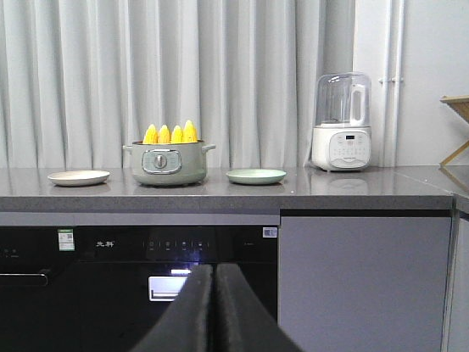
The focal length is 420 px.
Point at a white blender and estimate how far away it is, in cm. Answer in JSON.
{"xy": [340, 142], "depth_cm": 153.9}
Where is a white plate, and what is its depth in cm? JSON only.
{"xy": [86, 177], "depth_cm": 146.1}
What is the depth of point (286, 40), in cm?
167.5
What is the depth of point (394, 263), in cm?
118.2
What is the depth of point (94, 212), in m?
1.20
